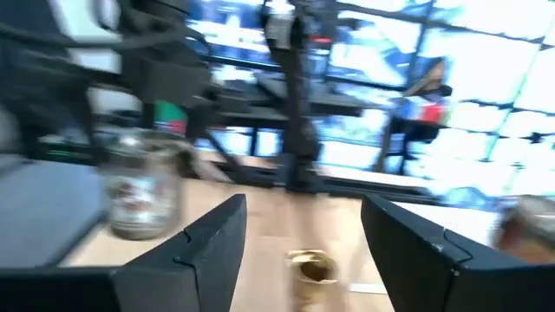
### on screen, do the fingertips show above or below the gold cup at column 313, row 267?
above

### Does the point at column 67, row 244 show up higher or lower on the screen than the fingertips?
lower

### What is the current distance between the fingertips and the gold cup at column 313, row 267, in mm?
115 mm

